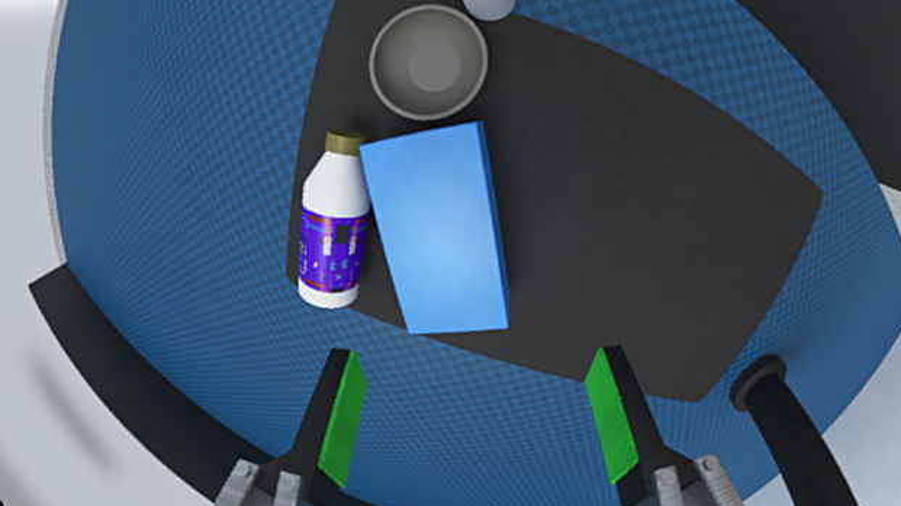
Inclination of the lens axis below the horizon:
64°
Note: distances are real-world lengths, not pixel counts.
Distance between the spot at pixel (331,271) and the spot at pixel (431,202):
10.1cm
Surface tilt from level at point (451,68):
1°
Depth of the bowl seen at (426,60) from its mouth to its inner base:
2.6cm
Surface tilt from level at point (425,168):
0°
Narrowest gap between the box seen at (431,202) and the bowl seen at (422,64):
0.7cm
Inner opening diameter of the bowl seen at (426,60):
7.6cm
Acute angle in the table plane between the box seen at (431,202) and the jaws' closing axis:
81°
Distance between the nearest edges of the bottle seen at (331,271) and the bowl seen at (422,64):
2.9cm
